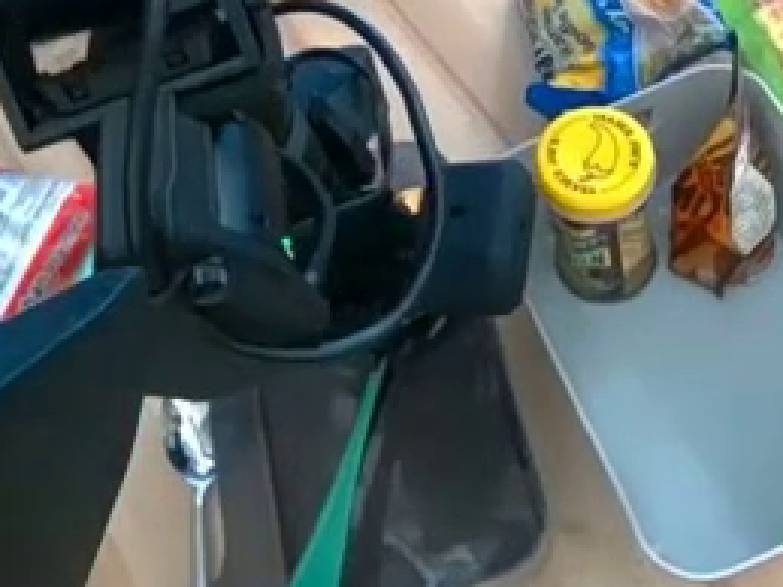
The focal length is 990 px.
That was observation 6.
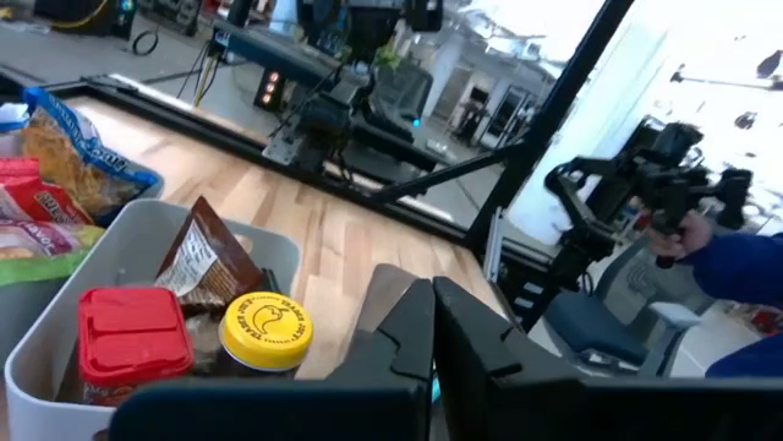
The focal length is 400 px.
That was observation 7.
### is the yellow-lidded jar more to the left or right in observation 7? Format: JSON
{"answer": "left"}

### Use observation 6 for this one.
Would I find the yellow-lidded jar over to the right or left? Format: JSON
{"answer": "right"}

